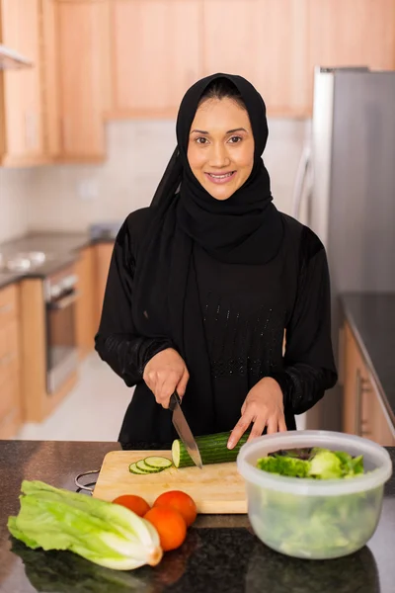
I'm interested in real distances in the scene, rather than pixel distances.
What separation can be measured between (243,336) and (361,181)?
172 cm

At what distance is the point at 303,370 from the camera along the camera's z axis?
1664mm

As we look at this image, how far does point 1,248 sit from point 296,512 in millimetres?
4393

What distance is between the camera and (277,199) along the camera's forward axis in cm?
590

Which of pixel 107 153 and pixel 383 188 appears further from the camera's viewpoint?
pixel 107 153

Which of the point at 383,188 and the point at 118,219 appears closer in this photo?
the point at 383,188

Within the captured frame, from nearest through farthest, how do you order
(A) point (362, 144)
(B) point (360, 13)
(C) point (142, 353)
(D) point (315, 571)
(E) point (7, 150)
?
(D) point (315, 571) < (C) point (142, 353) < (A) point (362, 144) < (E) point (7, 150) < (B) point (360, 13)

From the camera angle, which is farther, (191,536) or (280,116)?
(280,116)

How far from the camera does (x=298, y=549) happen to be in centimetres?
106

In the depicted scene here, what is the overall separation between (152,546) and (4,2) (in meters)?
3.91

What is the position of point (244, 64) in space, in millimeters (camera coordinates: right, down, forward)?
(315, -1556, 5445)

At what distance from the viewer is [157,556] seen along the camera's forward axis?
1.05m

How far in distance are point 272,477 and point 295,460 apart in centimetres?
6

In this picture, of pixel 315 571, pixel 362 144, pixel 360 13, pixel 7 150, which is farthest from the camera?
pixel 360 13

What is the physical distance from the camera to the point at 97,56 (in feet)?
18.1

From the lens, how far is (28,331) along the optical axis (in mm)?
4285

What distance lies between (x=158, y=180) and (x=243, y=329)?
4376mm

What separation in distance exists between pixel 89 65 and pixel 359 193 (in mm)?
2922

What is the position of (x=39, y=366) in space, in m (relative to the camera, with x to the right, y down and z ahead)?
(-0.85, 0.37, 4.32)

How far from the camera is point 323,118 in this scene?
3.24m

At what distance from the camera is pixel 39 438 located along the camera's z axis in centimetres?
420

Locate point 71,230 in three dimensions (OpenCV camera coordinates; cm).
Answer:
(-94, -49, 605)

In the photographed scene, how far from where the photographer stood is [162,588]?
102cm
